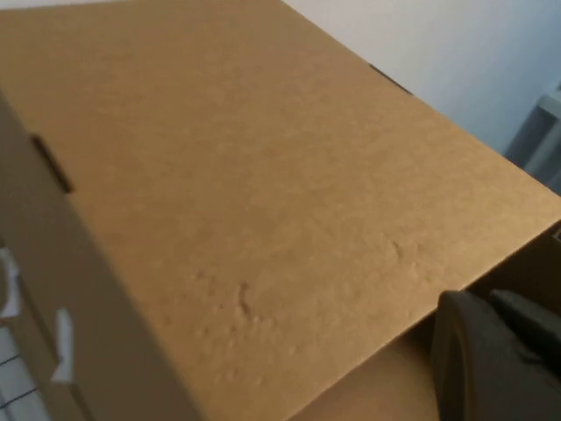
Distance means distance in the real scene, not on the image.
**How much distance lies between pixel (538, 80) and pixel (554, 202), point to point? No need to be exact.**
912 millimeters

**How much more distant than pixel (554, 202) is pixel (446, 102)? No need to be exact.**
590 millimeters

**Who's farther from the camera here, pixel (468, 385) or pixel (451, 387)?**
pixel (451, 387)

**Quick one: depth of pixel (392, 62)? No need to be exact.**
724 millimeters

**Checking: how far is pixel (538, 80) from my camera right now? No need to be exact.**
1100 millimeters

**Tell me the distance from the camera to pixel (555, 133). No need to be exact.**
1209 millimeters

